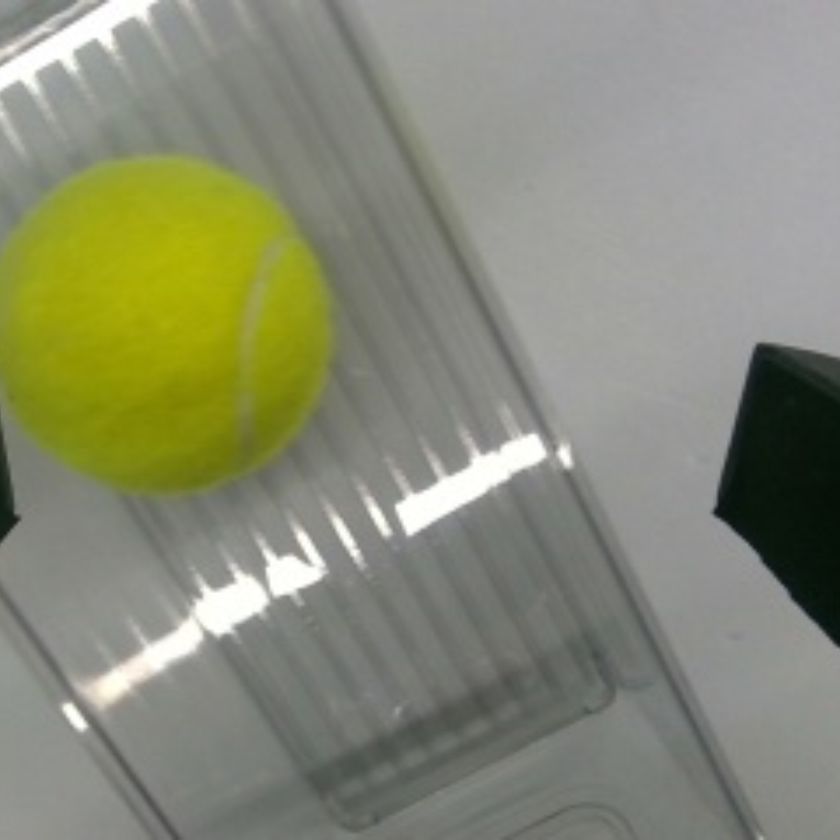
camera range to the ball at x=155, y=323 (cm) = 14.0
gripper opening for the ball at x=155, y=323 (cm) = 6.8
